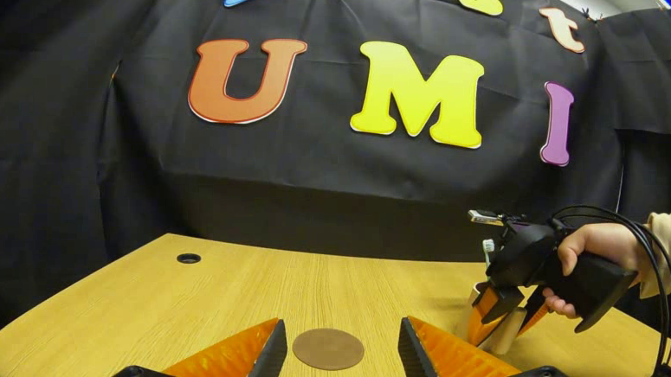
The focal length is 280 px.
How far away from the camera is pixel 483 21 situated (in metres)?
0.640

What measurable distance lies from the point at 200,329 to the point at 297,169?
42.1cm

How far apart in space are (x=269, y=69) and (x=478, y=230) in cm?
70.1

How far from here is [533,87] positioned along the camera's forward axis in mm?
633

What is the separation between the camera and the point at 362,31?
61.5cm

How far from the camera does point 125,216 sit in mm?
560

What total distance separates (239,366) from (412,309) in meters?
0.374

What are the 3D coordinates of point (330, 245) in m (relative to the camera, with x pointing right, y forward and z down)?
(-0.013, 0.627, 0.148)

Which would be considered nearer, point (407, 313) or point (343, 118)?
point (407, 313)

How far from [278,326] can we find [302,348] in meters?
0.190

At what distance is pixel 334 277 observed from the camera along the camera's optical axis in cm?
49.2

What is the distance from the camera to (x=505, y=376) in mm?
67

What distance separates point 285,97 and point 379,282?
19.55 inches

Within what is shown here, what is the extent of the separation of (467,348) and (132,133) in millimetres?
769

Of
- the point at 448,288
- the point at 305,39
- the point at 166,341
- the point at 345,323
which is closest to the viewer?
the point at 166,341

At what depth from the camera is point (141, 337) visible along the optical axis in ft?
0.724

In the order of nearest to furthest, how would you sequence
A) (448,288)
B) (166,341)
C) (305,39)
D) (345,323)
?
1. (166,341)
2. (345,323)
3. (448,288)
4. (305,39)

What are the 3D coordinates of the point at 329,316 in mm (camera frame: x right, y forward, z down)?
(-10, 352, 205)

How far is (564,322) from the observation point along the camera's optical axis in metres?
0.320

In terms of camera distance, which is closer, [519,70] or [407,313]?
[407,313]

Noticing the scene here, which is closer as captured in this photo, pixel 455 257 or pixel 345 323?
pixel 345 323

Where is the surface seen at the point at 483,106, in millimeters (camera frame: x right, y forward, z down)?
(383, 628, -254)

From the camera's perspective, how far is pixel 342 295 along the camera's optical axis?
1.399ft
